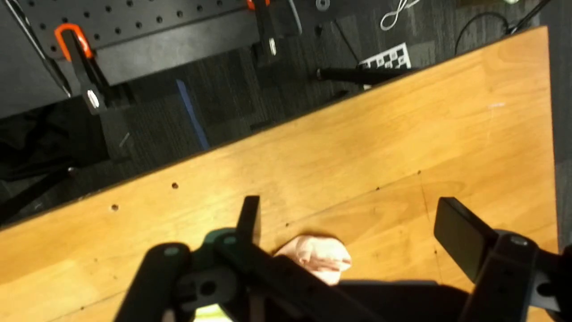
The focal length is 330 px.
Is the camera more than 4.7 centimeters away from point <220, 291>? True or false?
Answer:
true
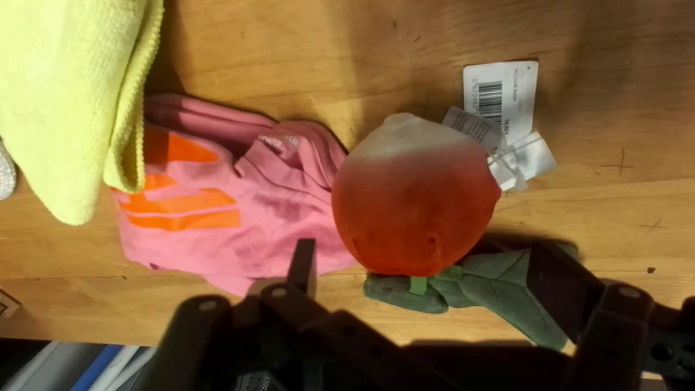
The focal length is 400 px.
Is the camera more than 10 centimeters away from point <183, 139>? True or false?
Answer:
true
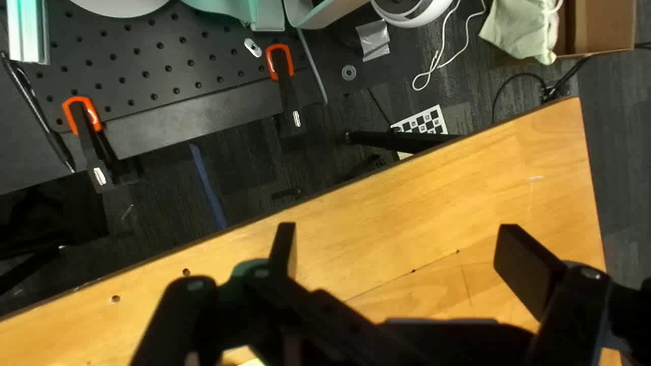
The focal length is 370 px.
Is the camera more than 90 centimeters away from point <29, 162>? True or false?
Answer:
false
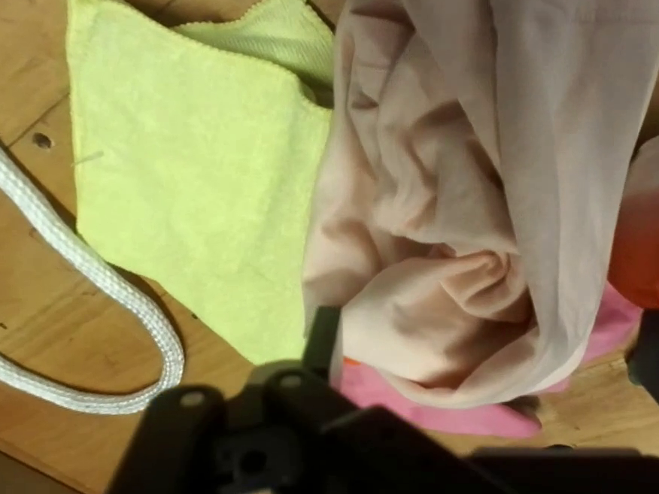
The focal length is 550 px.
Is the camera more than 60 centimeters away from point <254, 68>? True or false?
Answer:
false
